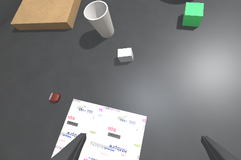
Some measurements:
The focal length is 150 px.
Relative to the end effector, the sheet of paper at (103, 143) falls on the left.
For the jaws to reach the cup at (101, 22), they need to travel 10 centimetres to the left, 11 centimetres up and 30 centimetres forward.
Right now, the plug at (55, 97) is 36 centimetres from the gripper tips.
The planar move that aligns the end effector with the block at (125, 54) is 3 centimetres to the left and 3 centimetres up.
